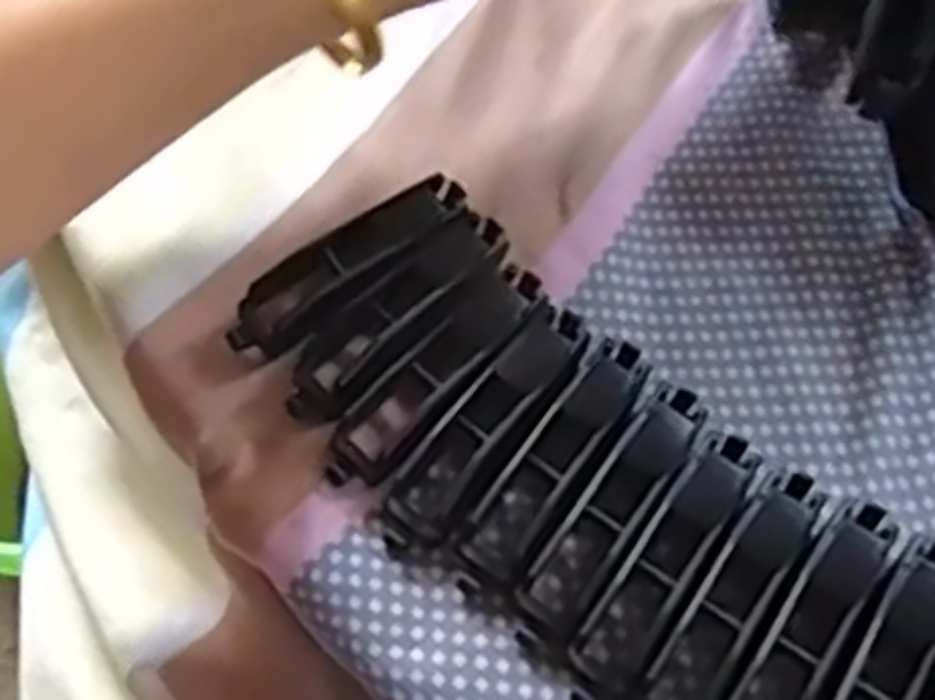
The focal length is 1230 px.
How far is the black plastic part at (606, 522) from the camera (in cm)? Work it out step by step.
Edges: (676, 409), (527, 637)
True size ≈ 6.9 cm
Size in the image = sqrt((676 - 527)^2 + (637 - 409)^2) = 272 px
Distance from the camera = focal length * true size / size in the image = 1230 * 6.9 / 272 = 31.2 cm
